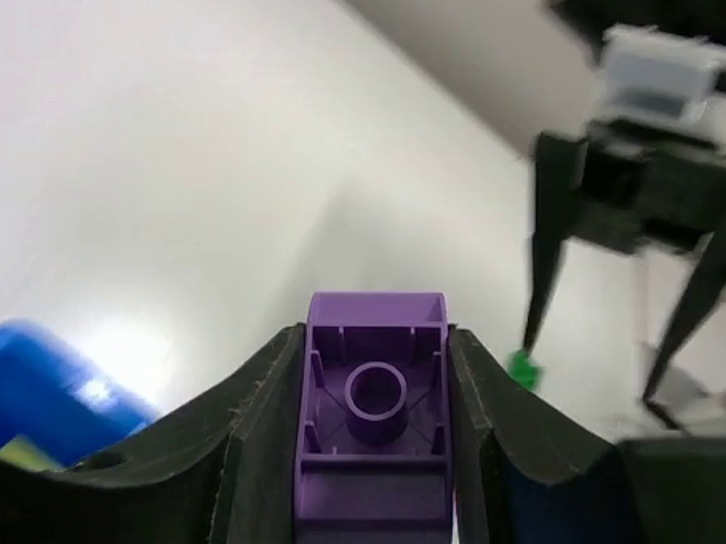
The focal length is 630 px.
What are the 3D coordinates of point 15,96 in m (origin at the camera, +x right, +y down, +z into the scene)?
(-0.219, -0.111, 0.407)

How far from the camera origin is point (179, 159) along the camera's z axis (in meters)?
0.46

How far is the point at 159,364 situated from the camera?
14.89 inches

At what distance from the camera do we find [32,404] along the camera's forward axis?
289 mm

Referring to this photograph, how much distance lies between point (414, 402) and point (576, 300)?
1.846ft

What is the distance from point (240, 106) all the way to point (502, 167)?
31.6 cm

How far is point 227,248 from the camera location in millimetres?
443

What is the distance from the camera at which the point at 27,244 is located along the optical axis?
0.37m

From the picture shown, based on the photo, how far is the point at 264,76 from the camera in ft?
1.80

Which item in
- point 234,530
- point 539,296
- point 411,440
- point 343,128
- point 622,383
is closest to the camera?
point 234,530

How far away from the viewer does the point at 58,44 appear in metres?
0.44

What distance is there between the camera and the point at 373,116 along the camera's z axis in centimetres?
60.6

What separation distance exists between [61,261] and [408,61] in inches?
17.66

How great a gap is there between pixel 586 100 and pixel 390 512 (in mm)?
693

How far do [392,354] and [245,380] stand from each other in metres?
0.04

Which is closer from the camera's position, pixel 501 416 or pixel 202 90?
pixel 501 416

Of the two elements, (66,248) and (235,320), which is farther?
(235,320)

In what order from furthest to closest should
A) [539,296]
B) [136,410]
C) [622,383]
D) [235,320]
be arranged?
1. [622,383]
2. [235,320]
3. [539,296]
4. [136,410]

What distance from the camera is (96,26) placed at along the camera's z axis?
0.47 m

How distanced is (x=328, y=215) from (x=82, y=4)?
238mm

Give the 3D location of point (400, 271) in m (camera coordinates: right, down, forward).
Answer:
(0.032, -0.001, 0.528)

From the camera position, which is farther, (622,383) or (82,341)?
(622,383)

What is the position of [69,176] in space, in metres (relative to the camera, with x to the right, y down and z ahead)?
(-0.183, -0.060, 0.402)
